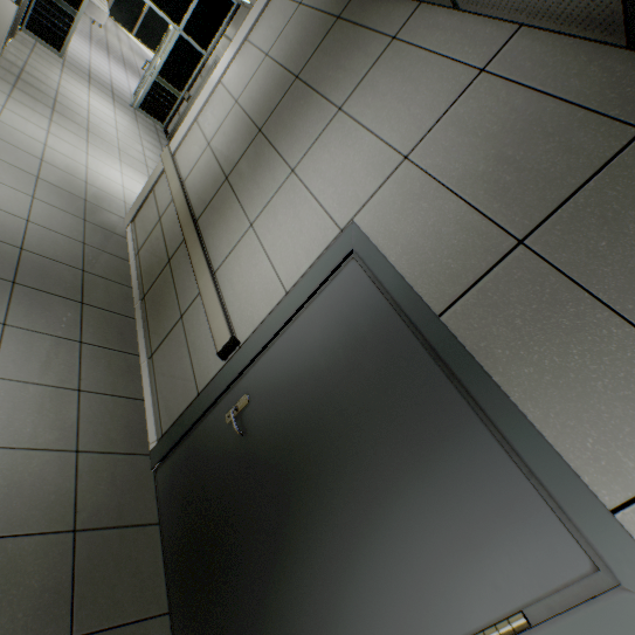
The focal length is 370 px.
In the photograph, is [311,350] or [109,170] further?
[109,170]

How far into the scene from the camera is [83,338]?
3.08m

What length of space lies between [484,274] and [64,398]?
2.76 m

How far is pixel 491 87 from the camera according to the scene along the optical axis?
172 cm

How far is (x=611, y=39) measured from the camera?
4.49 ft

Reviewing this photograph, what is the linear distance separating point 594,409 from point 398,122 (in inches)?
66.3

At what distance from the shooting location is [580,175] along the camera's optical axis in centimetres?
134

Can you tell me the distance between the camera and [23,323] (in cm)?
280

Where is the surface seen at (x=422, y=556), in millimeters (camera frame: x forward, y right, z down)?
(1278, 366, 830)

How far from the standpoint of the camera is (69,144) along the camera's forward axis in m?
5.46

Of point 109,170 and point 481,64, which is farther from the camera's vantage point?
point 109,170

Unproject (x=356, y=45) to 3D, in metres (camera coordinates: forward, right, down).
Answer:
(2.57, 0.26, -1.83)

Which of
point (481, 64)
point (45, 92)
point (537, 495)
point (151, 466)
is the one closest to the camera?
point (537, 495)

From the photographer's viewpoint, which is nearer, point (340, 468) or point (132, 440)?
point (340, 468)

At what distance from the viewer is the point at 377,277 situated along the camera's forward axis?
179cm

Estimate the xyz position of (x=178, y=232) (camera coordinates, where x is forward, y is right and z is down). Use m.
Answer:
(3.69, -1.36, -0.83)

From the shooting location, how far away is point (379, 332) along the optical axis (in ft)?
5.56

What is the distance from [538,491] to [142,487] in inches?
94.1

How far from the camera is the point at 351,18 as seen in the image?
2719mm

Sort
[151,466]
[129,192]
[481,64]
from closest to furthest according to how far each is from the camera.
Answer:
[481,64], [151,466], [129,192]

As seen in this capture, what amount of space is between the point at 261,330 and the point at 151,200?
319cm

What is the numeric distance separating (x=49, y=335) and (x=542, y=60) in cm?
348

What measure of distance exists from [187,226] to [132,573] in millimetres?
2661
